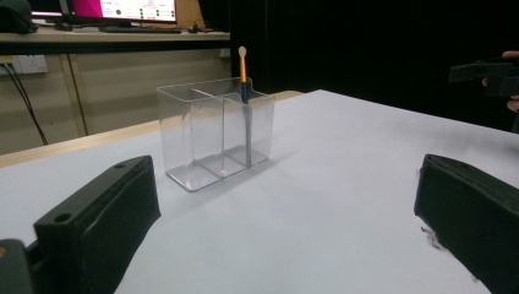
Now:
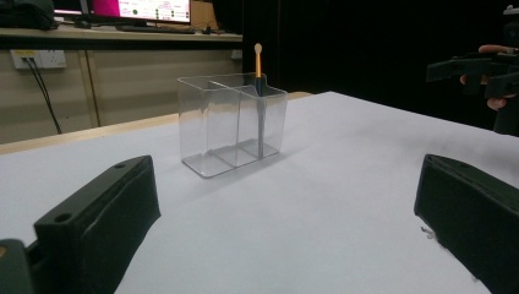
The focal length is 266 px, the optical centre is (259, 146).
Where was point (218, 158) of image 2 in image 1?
[204, 168]
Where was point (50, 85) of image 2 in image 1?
[31, 90]
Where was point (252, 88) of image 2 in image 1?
[236, 96]
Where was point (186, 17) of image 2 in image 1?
[172, 16]
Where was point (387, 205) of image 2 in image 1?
[381, 211]
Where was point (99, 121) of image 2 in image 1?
[86, 126]
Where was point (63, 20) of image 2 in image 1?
[42, 22]
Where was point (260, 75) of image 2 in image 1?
[245, 79]
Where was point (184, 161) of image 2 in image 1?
[168, 173]
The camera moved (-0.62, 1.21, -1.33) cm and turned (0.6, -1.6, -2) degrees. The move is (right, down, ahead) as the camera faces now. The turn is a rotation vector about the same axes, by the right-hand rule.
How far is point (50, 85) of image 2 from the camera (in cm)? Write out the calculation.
Same point in image 1: (31, 90)
Lens distortion: small
Corrected for the turn = (31, 90) rotated by (-0.6, 1.6, 2) degrees = (46, 87)
Disparity in x = 46 - 50 = -4 px, too small to triangulate
Estimated depth ≈ 115.6 cm
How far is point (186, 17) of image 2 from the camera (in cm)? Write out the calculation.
Same point in image 1: (172, 16)
Lens distortion: small
Corrected for the turn = (172, 16) rotated by (-0.6, 1.6, 2) degrees = (185, 18)
Disparity in x = 185 - 186 = -1 px, too small to triangulate
Estimated depth ≈ 177.7 cm
